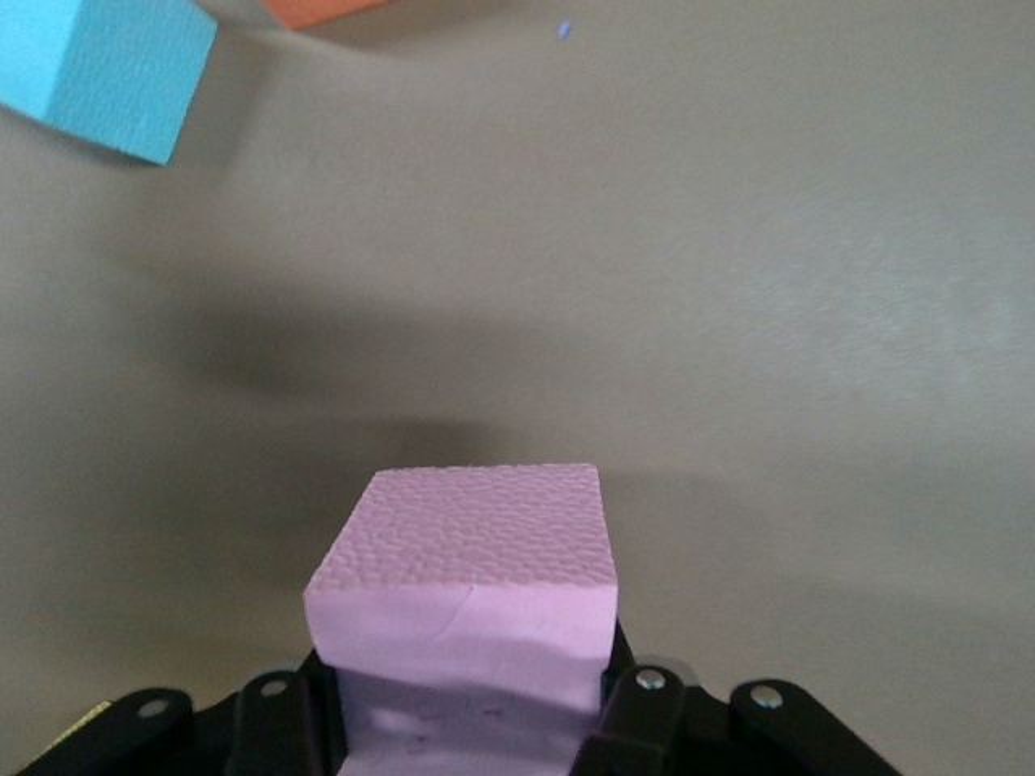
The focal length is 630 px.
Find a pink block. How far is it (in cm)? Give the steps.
Pixel: (461, 598)
Endpoints: (310, 626), (615, 618)
Size in the image = √((615 - 310)² + (626 - 618)²) = 305 px
True size ≈ 5.7 cm
Distance from the camera = focal length × true size / size in the image = 630 × 5.7 / 305 = 11.8 cm
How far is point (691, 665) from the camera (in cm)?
25.0
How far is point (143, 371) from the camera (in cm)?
26.6
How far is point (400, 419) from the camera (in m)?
0.254
